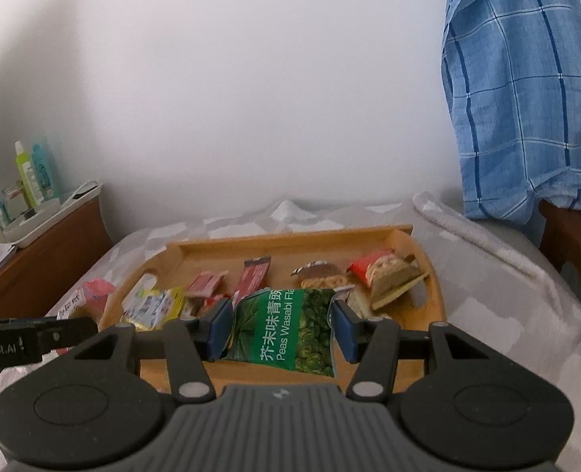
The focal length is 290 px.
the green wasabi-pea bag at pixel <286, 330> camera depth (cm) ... 12.8
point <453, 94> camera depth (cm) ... 41.2
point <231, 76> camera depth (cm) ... 50.1
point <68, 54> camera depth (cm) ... 48.0
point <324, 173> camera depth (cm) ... 57.5
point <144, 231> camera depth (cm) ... 63.8
